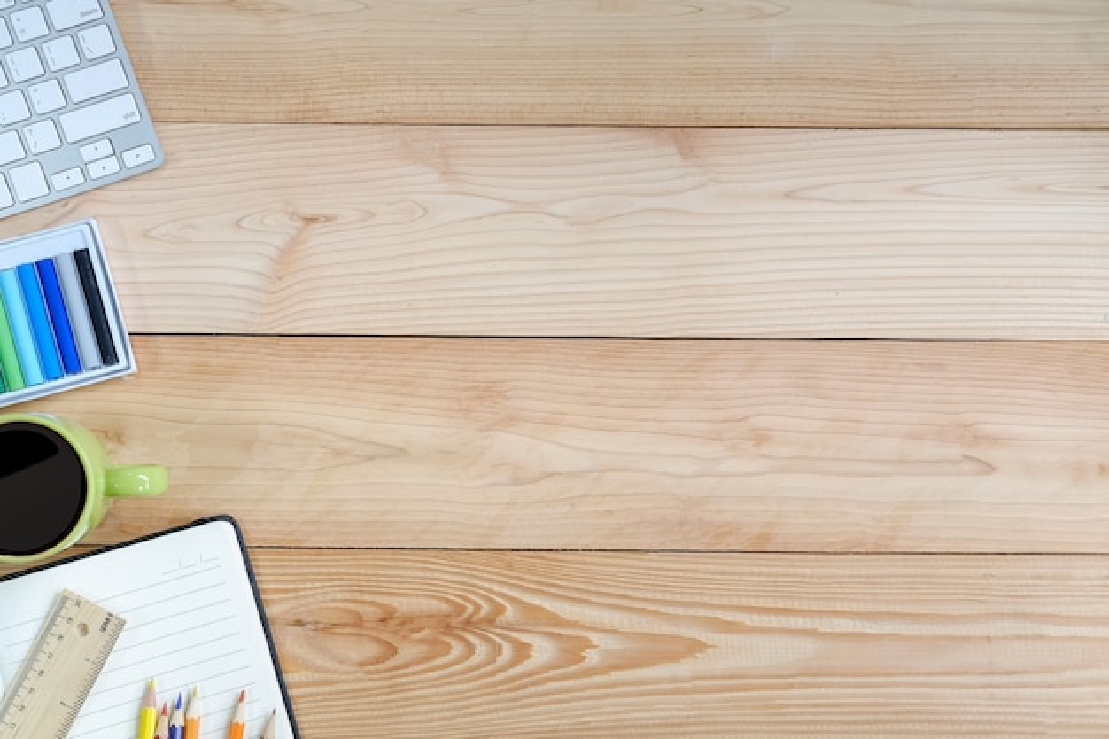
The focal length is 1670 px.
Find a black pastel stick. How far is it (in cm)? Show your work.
Location: (96, 307)
Endpoints: (80, 250), (110, 365)
Size in pixels = √((110 − 80)² + (365 − 250)²) = 119 px
Real size ≈ 6.1 cm
Distance = focal length × real size / size in pixels = 1670 × 6.1 / 119 = 85.6 cm
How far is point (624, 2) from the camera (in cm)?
88.2
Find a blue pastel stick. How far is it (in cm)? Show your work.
Location: (39, 321)
Endpoints: (23, 264), (55, 378)
Size in pixels = √((55 − 23)² + (378 − 264)²) = 118 px
Real size ≈ 5.9 cm
Distance = focal length × real size / size in pixels = 1670 × 5.9 / 118 = 83.5 cm
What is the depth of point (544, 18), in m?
0.880
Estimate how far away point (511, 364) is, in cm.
87.3
